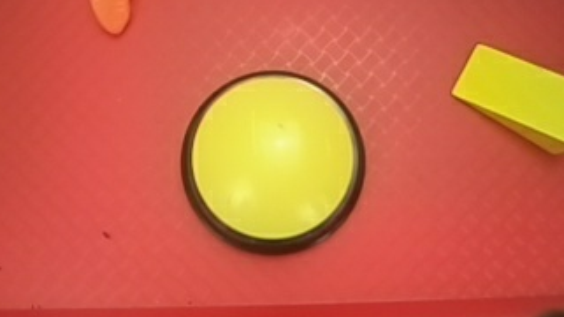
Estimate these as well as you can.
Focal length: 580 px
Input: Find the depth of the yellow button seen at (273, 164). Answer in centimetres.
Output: Close to 25.5 centimeters.
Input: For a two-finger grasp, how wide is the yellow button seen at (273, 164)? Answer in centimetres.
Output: About 8.0 centimeters.
